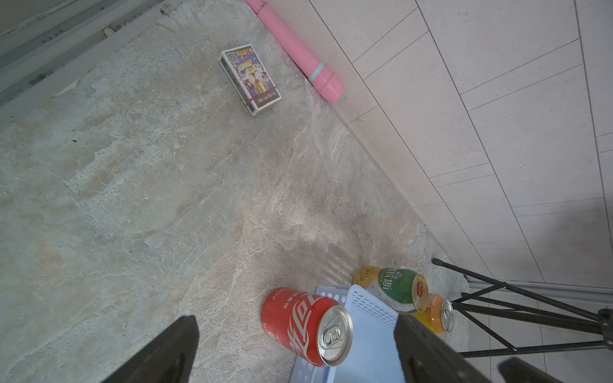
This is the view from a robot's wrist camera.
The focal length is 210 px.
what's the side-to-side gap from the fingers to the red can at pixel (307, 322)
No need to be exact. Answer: right: 1 cm
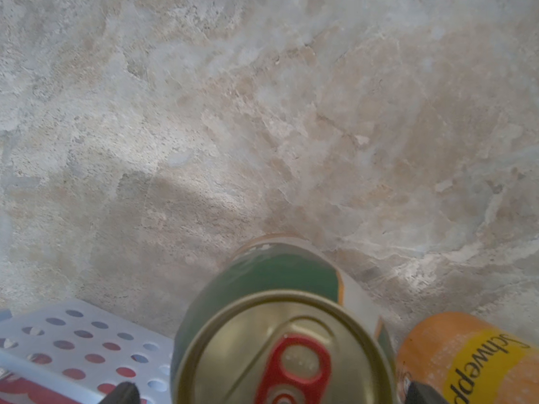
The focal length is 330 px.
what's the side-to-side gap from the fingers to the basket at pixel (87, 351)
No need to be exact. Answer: left: 8 cm
